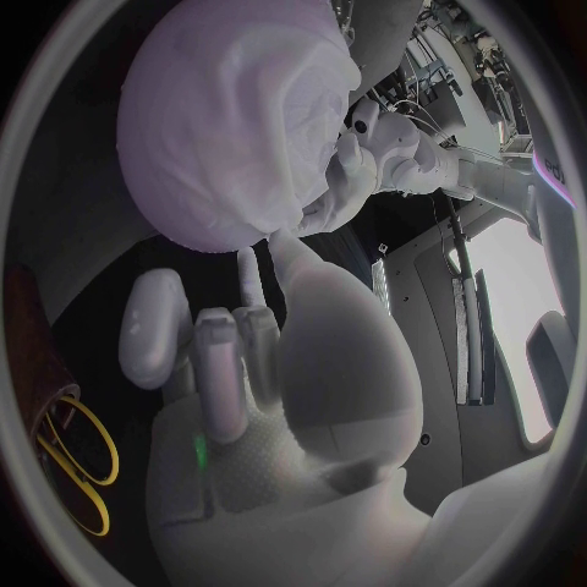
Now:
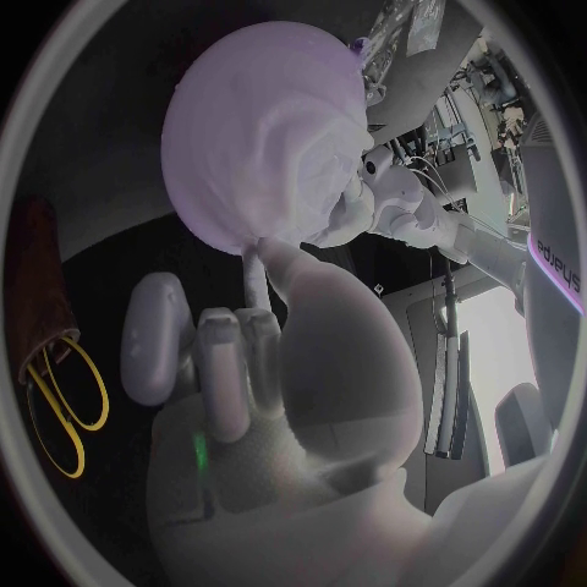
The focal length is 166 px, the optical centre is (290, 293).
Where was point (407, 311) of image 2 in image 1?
[415, 264]
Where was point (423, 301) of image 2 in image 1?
[431, 248]
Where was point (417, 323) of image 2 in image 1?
[428, 273]
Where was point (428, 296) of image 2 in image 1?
[436, 242]
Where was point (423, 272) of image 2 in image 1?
[427, 220]
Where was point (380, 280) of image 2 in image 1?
[384, 240]
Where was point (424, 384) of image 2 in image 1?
[446, 333]
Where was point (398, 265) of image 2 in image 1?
[399, 220]
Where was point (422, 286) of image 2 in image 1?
[427, 235]
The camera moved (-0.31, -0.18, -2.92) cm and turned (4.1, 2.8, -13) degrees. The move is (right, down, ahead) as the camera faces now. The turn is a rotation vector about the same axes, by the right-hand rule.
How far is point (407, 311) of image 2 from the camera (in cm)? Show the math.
Match in image 1: (415, 264)
Lens distortion: too large to triangulate
Depth by eye ≈ 225.4 cm
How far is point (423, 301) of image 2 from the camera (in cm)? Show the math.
Match in image 1: (431, 248)
Lens distortion: too large to triangulate
Depth by eye ≈ 214.0 cm
